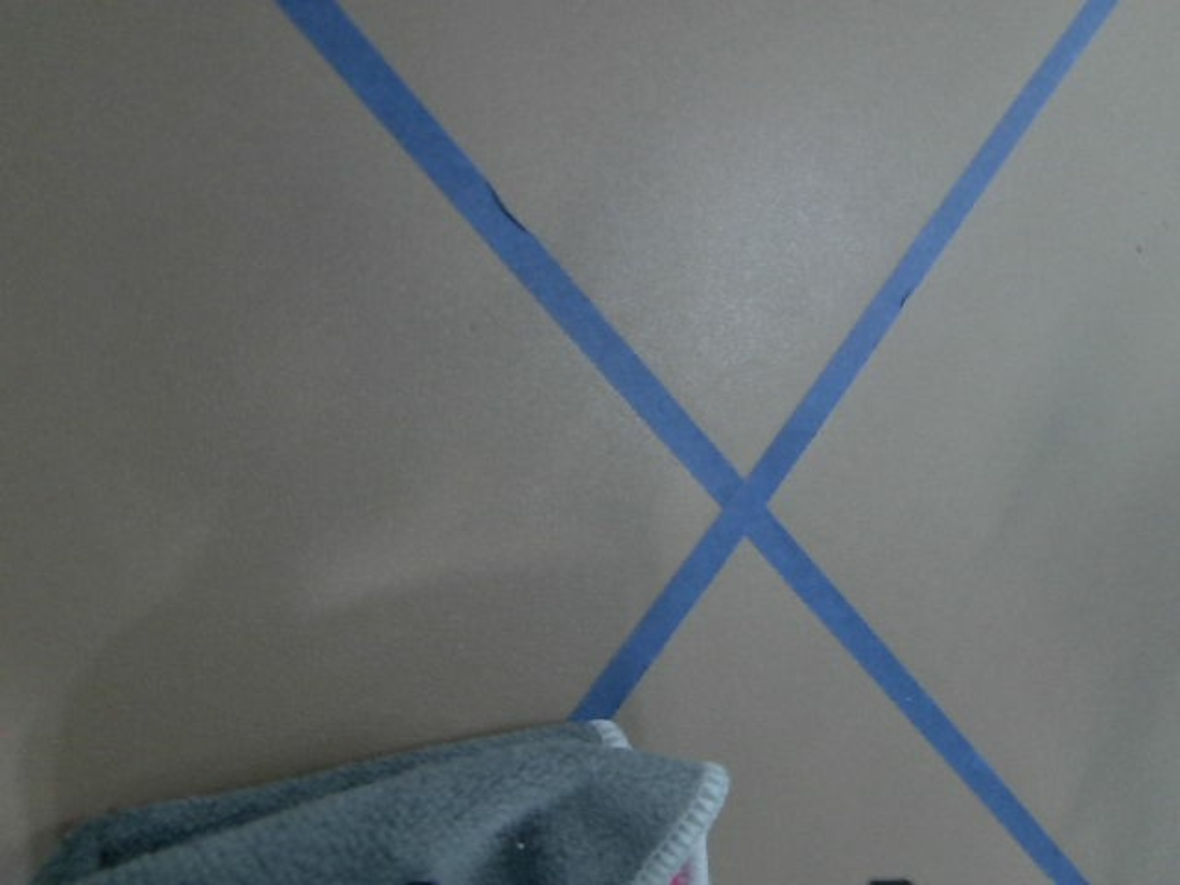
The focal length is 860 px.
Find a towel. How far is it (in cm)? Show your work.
Location: (539, 806)
Edge pixels: (163, 802), (721, 802)
Size in pixels = 721 - 163 = 558 px
Physical size ≈ 10.6 cm
Distance from the camera = focal length * physical size / size in pixels = 860 * 10.6 / 558 = 16.3 cm
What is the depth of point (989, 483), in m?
0.270
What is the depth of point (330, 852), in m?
0.156
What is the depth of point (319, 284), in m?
0.175
